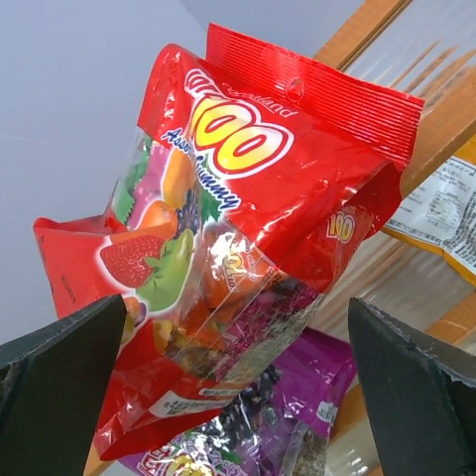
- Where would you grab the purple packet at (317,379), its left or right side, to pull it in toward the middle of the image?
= left
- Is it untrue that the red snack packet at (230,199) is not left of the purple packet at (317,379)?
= yes
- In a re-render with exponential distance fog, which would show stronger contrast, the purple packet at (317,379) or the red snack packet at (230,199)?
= the red snack packet
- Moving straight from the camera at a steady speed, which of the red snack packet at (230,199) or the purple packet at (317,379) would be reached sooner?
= the red snack packet
